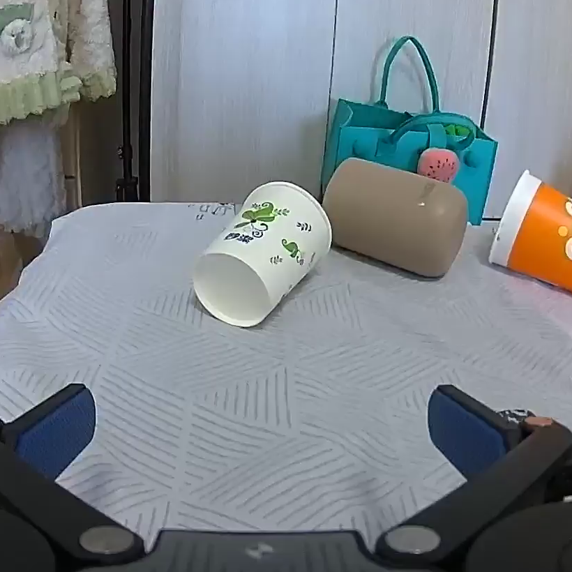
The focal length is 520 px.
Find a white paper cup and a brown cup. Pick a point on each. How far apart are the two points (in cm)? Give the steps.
White paper cup: at (278, 235), depth ≈ 31.2 cm
Brown cup: at (402, 219), depth ≈ 37.6 cm
Gap across the image ≈ 9.7 cm
Depth gap = 37.6 - 31.2 = 6.4 cm
Straight-line distance = √(gap across the image² + depth gap²) = √(9.7² + 6.4²) = 11.6 cm
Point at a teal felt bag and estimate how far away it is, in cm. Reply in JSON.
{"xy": [379, 134], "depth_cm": 81.4}
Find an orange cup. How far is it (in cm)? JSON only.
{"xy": [550, 238], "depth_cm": 37.6}
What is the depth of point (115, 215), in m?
0.461
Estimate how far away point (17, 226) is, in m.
0.968
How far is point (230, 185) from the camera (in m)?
1.027
